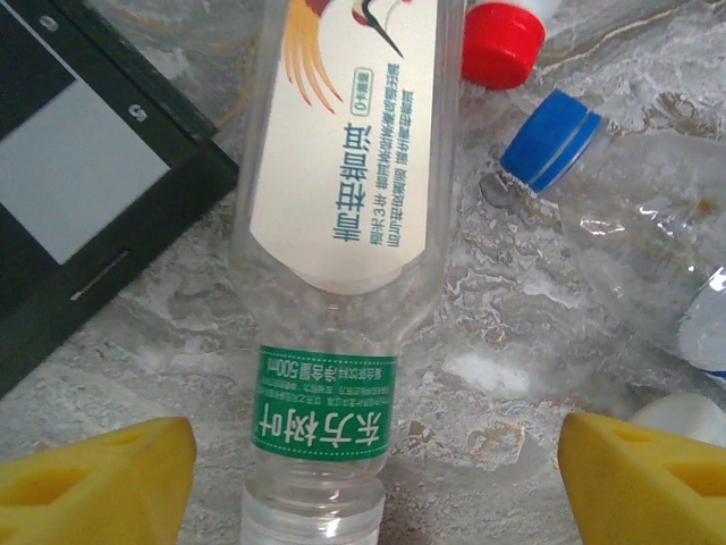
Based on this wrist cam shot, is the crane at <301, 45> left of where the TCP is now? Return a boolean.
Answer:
True
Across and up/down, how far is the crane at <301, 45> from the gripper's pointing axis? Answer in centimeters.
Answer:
1.9 centimeters to the left, 7.5 centimeters up
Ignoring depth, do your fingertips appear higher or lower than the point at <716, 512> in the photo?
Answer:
Higher
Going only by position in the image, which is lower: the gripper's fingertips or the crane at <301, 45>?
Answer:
The gripper's fingertips
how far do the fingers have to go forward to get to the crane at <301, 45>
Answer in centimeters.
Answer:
Around 5.9 centimeters
